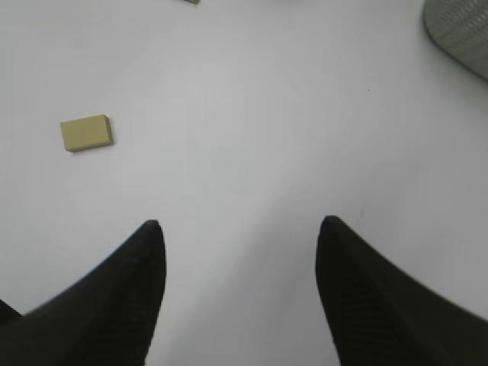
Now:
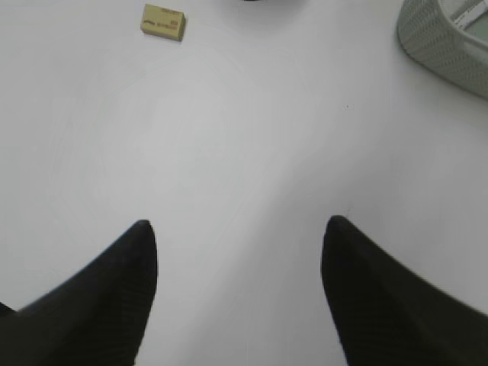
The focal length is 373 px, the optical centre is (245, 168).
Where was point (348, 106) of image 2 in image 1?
[367, 89]
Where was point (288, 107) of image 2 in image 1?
[305, 84]
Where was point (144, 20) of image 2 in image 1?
out of view
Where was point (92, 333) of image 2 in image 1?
on the gripper
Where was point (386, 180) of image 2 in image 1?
[403, 171]
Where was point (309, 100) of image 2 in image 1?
[327, 78]
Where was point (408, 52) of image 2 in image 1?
[434, 38]
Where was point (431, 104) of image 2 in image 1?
[454, 95]
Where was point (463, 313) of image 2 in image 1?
on the gripper
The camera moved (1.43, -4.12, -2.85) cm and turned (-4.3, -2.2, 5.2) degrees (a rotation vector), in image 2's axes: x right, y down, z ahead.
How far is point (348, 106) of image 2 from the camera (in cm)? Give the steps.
Match in image 1: (367, 89)
Lens distortion: small
With the camera's turn undone = (367, 89) rotated by (4.3, 2.2, -5.2) degrees = (376, 46)
Parallax in y = 46 - 106 = -60 px
Pixels from centre = 46 - 168 = -122 px
Depth = (focal length * move down - pixels from centre * move ahead) / parallax = (373 * (-4.12) - (-122) * (-2.85)) / (-60) = (-1536.76 - 347.7) / (-60) = -1884.46 / (-60) = 31.4 cm
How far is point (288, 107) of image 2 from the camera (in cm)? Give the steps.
Match in image 1: (305, 84)
Lens distortion: small
With the camera's turn undone = (305, 84) rotated by (4.3, 2.2, -5.2) degrees = (312, 47)
Parallax in y = 47 - 107 = -60 px
Pixels from centre = 47 - 168 = -121 px
Depth = (focal length * move down - pixels from centre * move ahead) / parallax = (373 * (-4.12) - (-121) * (-2.85)) / (-60) = (-1536.76 - 344.85) / (-60) = -1881.61 / (-60) = 31.4 cm
